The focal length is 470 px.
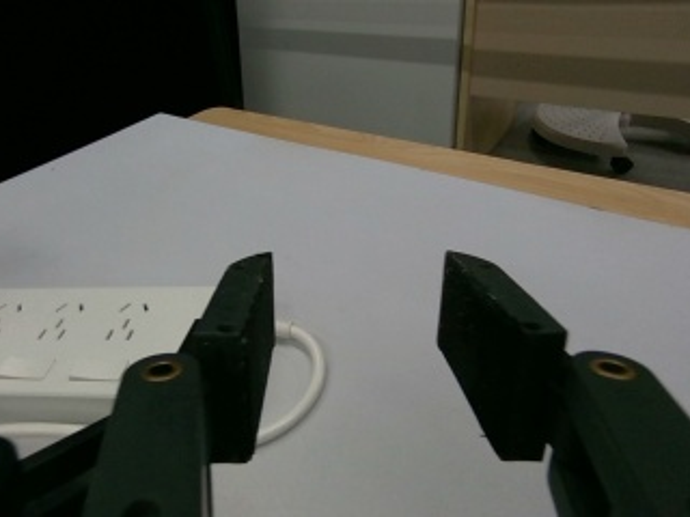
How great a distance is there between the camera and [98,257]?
0.37 m

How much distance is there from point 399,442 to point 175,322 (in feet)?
0.46

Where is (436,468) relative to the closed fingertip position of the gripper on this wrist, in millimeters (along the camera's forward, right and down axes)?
(102, 39, 87)

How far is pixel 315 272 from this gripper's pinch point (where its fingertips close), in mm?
223

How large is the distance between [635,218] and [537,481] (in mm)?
244

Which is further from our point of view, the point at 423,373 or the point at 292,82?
the point at 292,82

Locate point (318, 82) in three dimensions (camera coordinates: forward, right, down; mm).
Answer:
(1568, -92, -590)

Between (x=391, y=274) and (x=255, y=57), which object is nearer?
(x=391, y=274)

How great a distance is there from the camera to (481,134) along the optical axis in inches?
63.20

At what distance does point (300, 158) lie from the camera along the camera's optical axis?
19.30 inches

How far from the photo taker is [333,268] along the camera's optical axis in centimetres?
33.7

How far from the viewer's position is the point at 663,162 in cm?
159.2

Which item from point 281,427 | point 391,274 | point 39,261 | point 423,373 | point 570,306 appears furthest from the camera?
point 39,261

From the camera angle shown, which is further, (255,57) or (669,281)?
(255,57)

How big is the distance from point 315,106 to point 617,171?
40.12 inches

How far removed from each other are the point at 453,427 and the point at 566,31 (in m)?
1.29

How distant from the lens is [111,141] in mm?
571

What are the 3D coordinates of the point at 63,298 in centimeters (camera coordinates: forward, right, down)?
(29.0, -18.2, 2.6)

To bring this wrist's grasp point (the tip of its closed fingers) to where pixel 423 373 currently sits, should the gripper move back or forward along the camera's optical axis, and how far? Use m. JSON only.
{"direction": "forward", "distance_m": 0.145}

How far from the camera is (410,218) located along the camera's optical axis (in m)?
0.39

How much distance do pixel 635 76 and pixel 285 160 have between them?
1116 mm

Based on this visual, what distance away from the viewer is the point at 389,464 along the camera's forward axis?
0.22m

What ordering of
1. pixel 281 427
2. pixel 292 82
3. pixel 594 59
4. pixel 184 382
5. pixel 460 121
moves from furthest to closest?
1. pixel 292 82
2. pixel 460 121
3. pixel 594 59
4. pixel 281 427
5. pixel 184 382

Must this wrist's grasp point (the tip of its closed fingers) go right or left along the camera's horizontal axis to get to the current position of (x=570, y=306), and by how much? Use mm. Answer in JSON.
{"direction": "right", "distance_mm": 135}

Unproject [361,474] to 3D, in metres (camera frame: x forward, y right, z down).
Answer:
(0.213, 0.007, 0.099)

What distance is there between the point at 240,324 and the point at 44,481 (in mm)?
35

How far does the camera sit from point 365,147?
1.783 ft
